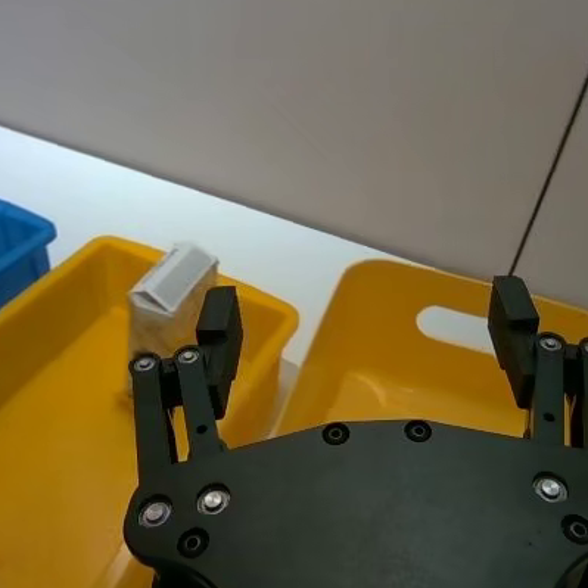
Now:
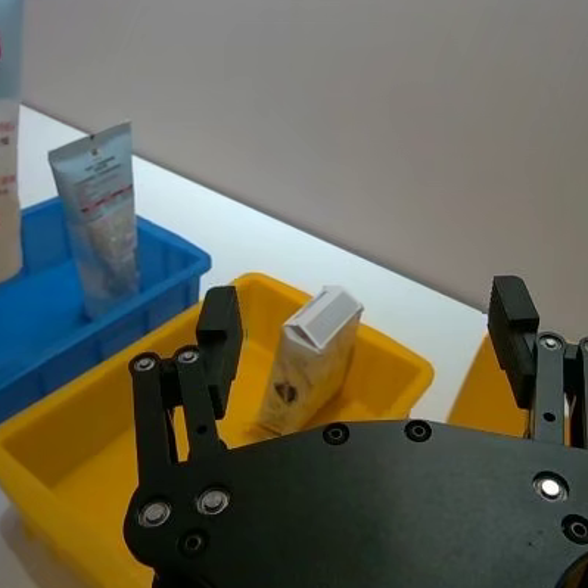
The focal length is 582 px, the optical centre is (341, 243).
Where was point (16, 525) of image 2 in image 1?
out of view
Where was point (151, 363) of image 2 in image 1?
on the gripper
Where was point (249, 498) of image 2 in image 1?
on the gripper
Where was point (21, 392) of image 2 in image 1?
out of view
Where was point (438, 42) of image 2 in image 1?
out of view
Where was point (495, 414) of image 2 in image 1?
[364, 345]
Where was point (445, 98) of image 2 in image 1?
[288, 28]
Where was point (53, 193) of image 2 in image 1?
out of view
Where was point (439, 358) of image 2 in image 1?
[312, 296]
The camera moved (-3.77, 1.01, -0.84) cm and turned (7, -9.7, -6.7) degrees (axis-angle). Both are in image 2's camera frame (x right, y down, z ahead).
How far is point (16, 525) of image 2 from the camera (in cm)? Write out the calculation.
Match in image 1: out of view, so can't triangulate
Depth ≈ 35.6 cm
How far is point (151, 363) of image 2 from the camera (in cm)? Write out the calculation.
Match in image 1: it moves with the camera, so can't triangulate
Depth ≈ 15.4 cm
